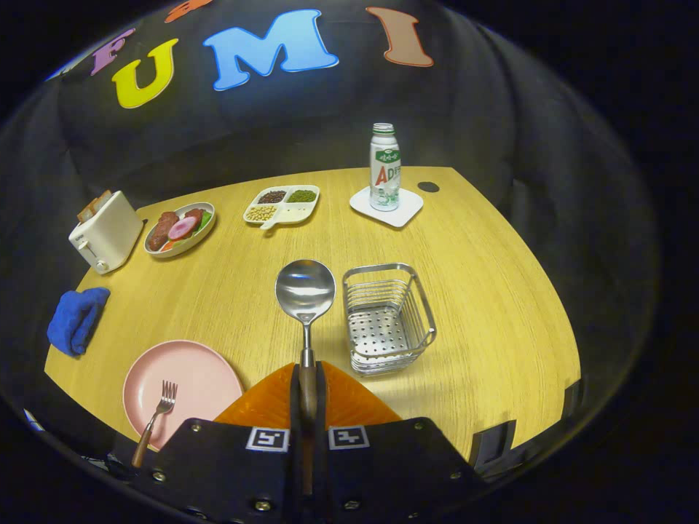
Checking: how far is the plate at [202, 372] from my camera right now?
8.4 in

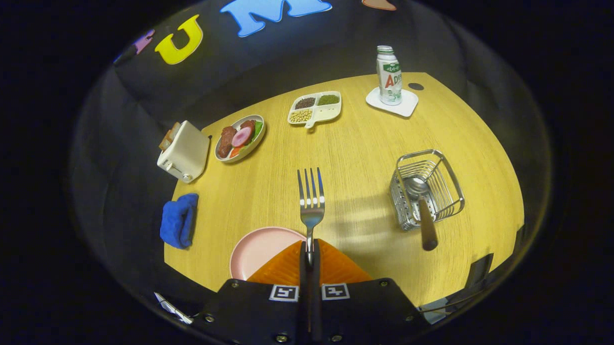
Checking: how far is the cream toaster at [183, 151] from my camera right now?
15.7 in

